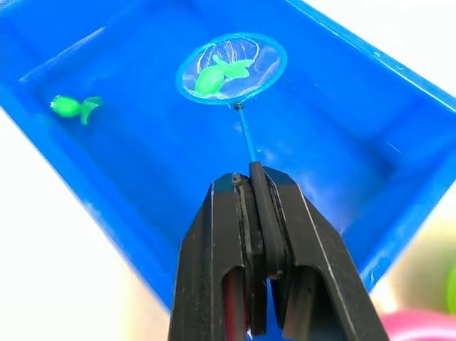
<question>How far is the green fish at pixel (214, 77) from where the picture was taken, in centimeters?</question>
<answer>19.2cm.</answer>
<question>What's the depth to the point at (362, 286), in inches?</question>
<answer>2.1in.</answer>
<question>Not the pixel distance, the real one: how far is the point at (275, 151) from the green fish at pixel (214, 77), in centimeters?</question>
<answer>7.0cm.</answer>
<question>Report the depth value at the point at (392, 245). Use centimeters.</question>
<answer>12.6cm.</answer>
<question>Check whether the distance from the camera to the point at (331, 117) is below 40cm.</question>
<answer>Yes.</answer>
